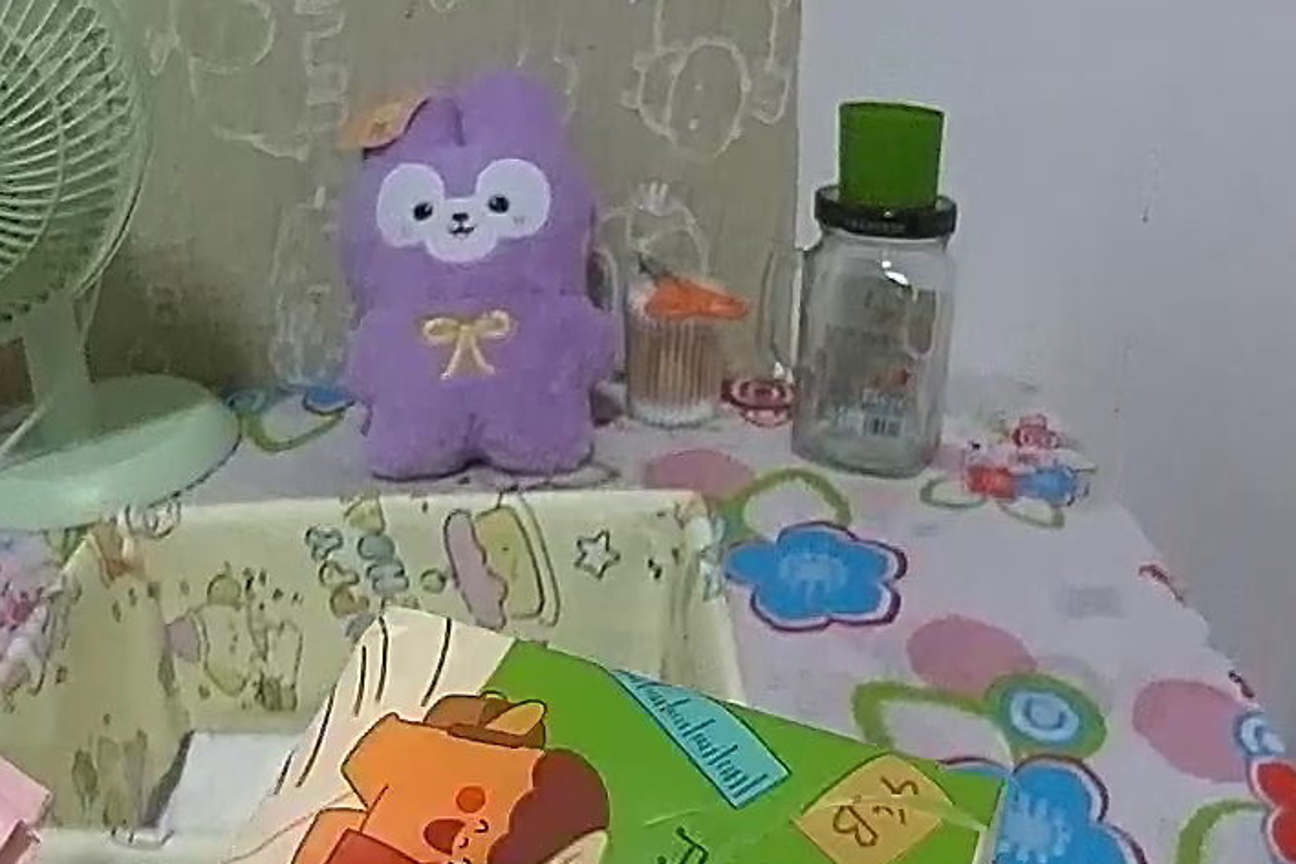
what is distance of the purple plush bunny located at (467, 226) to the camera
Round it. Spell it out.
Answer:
fifty-five centimetres
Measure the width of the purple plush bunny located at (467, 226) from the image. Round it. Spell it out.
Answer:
twelve centimetres
